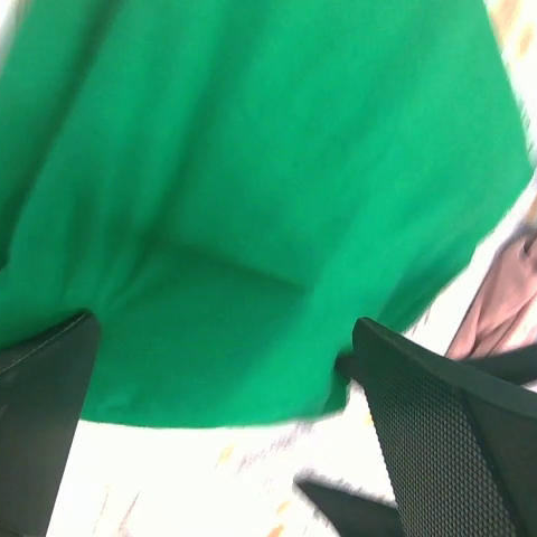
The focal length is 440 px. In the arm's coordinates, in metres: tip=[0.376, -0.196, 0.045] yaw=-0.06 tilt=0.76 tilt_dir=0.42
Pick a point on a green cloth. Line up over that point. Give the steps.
Green cloth: at (235, 178)
Going straight down, the gripper lands at: (179, 293)
Gap right in the picture ≈ 0.025 m
Gap up in the picture ≈ 0.041 m
Picture right, in the arm's axes = (cos(yaw), sin(yaw)) = (cos(-0.06), sin(-0.06)) = (0.998, -0.060)
Picture up, in the arm's axes = (-sin(yaw), cos(yaw)) = (0.060, 0.998)
Move = gap right × picture right + gap up × picture up = 0.025 × (0.998, -0.060) + 0.041 × (0.060, 0.998) = (0.027, 0.039) m
Goal = tip + move = (0.376, -0.196) + (0.027, 0.039) = (0.403, -0.157) m
Distance to move = √(0.027² + 0.039²) = 0.047 m
Lined up before moving (within 0.02 m)? 0.047 ≥ 0.02, so no
